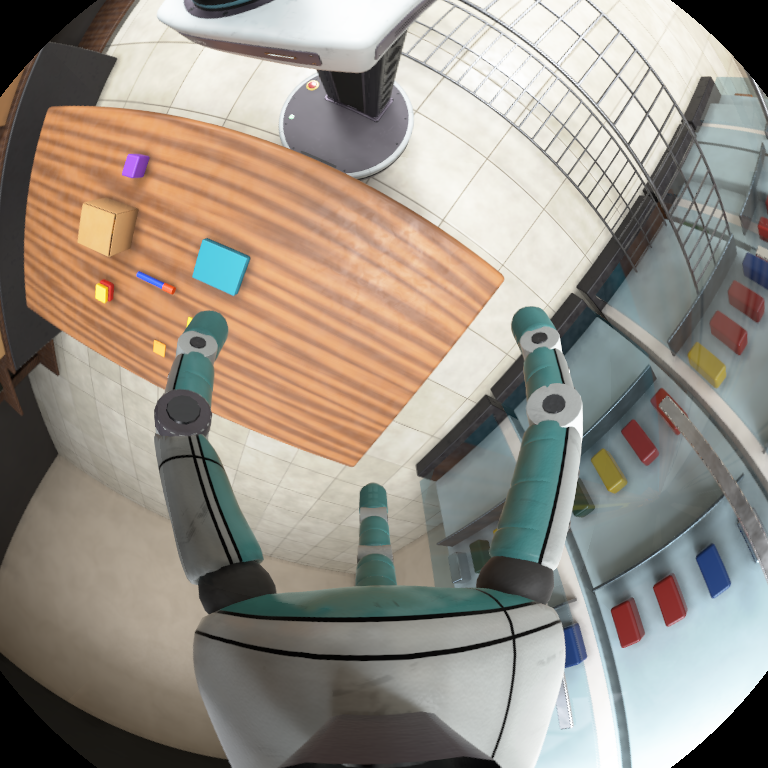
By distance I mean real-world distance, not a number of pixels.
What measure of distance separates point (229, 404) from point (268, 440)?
1.261 metres

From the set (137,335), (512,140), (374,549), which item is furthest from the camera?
(512,140)

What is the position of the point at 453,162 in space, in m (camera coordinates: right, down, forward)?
(0.320, -1.021, 1.031)

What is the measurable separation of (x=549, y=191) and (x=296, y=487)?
2839 millimetres

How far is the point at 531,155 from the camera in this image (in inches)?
38.45

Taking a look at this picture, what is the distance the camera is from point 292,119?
2.354 feet

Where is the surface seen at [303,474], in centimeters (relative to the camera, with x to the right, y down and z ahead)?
(-67.4, 75.8, 227.5)

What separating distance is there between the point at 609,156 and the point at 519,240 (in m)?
0.858

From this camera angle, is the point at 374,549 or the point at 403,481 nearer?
the point at 374,549

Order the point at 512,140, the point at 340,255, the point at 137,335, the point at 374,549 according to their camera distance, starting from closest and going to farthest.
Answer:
the point at 374,549
the point at 340,255
the point at 137,335
the point at 512,140

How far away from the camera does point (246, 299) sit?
2.174 feet

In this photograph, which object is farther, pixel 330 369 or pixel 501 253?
pixel 501 253

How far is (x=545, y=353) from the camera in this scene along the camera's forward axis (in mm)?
75

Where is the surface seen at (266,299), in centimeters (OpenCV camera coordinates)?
(-29.7, -21.4, 66.8)

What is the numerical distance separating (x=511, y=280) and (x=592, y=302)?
55.6 centimetres

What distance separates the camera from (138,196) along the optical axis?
17.51 inches

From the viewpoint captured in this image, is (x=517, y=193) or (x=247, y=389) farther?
(x=517, y=193)

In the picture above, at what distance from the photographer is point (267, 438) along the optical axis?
2.006 m

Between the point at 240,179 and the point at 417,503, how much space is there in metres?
2.764

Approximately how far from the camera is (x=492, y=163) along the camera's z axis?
102.3 cm

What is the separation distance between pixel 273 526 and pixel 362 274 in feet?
10.446

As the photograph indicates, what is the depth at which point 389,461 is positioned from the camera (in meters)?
2.205

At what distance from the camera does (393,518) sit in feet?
9.156
